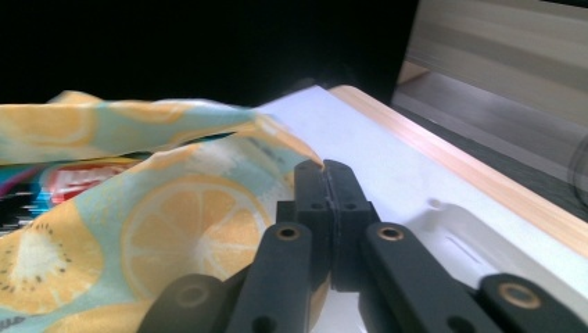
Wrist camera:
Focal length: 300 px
(1) Camera distance of point (559,246) in centimetres?
Solution: 29.9cm from the camera.
(2) Where along the depth axis is point (484,156), counting from the camera in centimetres?
Solution: I'd say 138.7cm.
(3) what is distance of point (340,42) to the camera
In centimetres, please.
Solution: Approximately 144.4cm.
(4) Estimate depth: point (369,185). In centimetres, please.
Solution: 37.5cm.
(5) Please estimate how far point (359,50) lies from point (559,246). In centimetres, please.
Solution: That's roughly 125.1cm.
